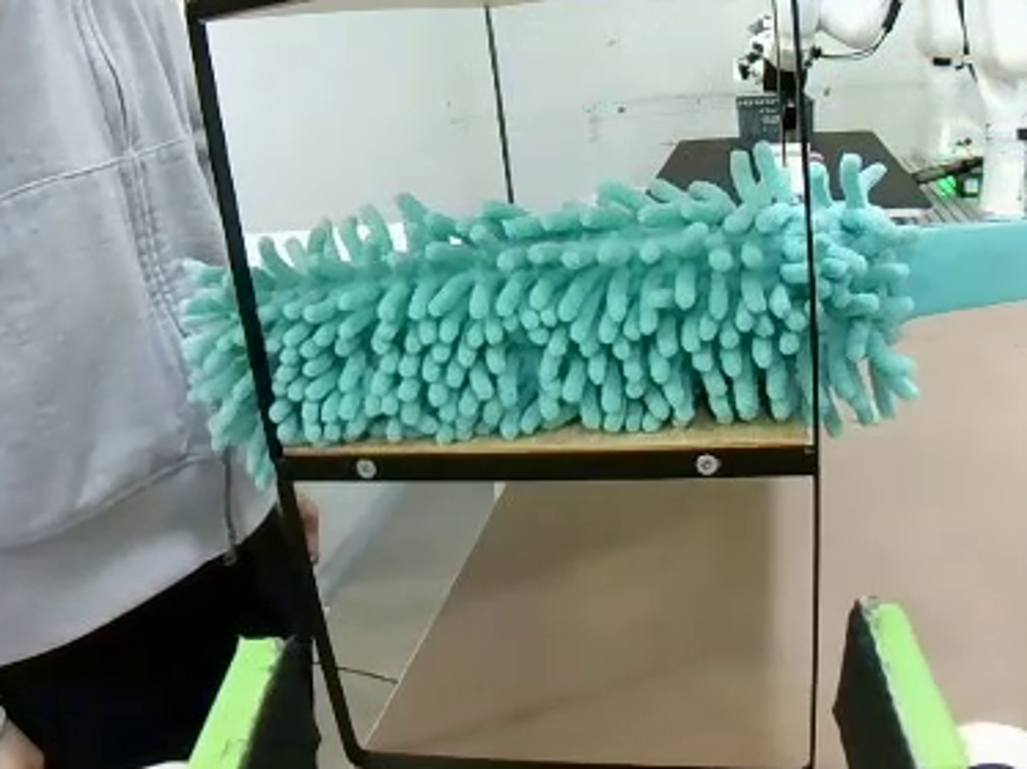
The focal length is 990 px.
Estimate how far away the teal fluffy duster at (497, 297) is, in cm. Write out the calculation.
Actual size ≈ 24.3 cm
Edge pixels: (259, 305), (907, 284)
Size in the image = √((907 - 259)² + (305 - 284)²) = 648 px
Depth = focal length · actual size / size in the image = 990 · 24.3 / 648 = 37.1 cm
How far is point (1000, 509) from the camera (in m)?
0.559
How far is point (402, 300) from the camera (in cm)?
36.7
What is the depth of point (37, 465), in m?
0.515
